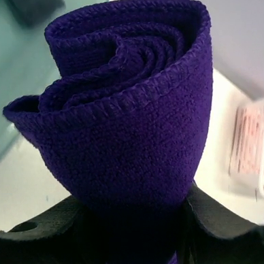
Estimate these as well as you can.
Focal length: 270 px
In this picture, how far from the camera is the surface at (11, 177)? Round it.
It's roughly 13 inches from the lens.

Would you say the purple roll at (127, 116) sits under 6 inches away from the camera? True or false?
True

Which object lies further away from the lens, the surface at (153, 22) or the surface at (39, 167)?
The surface at (39, 167) is deeper.

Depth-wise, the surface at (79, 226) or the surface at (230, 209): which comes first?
The surface at (79, 226) is closer to the camera.

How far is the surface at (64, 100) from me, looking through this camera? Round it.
The camera is 3 inches from the surface at (64, 100).

